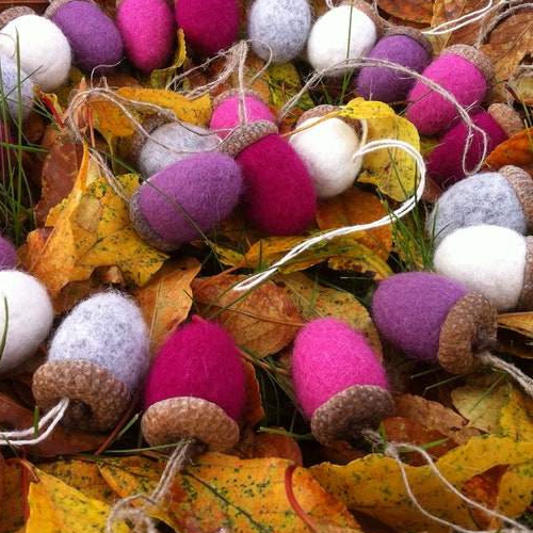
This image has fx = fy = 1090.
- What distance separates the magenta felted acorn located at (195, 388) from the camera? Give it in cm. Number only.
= 26.6
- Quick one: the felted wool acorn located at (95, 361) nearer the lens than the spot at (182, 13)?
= Yep
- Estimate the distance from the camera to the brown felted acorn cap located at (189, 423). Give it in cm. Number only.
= 26.4
